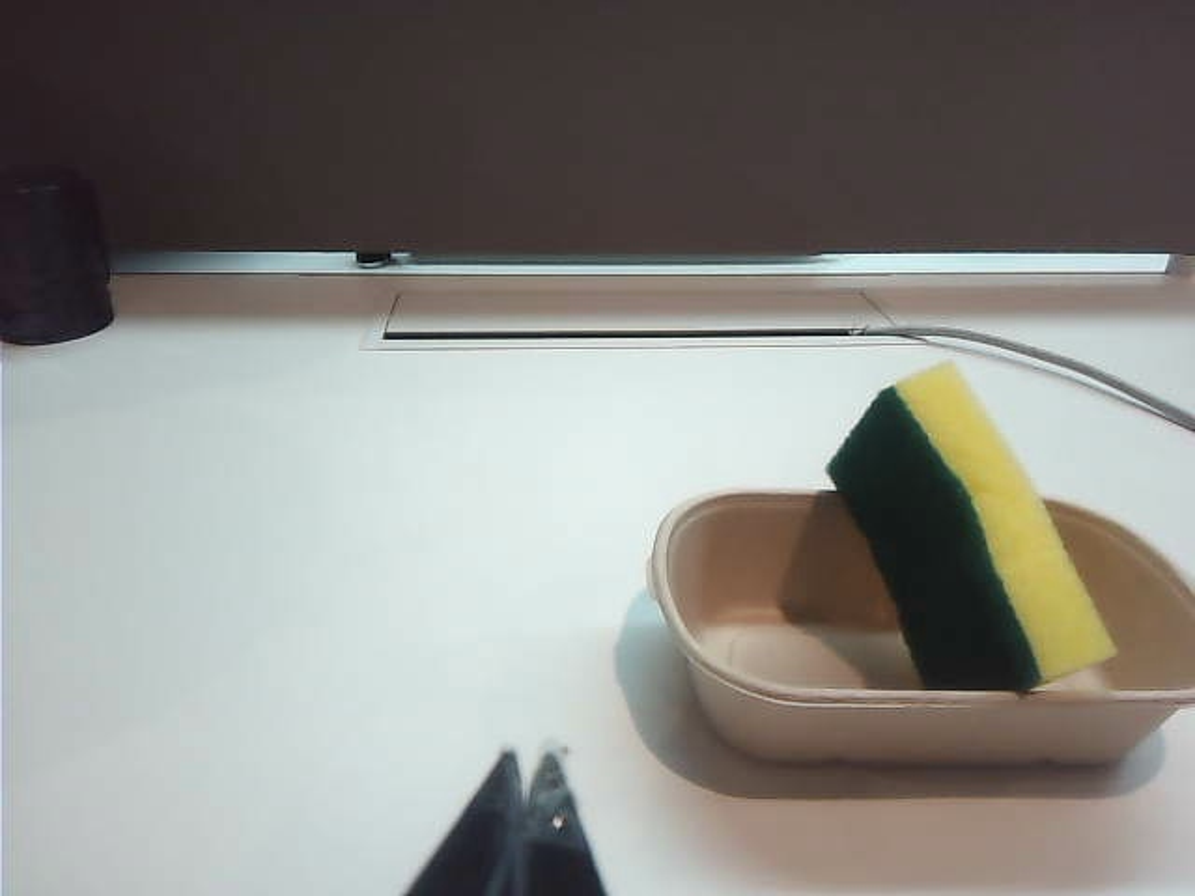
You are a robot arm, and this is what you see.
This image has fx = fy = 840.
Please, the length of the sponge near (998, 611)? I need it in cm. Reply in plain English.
Probably 10.2 cm.
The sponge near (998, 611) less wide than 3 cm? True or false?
False.
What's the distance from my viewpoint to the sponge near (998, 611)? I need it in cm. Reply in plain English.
Maybe 25.4 cm.
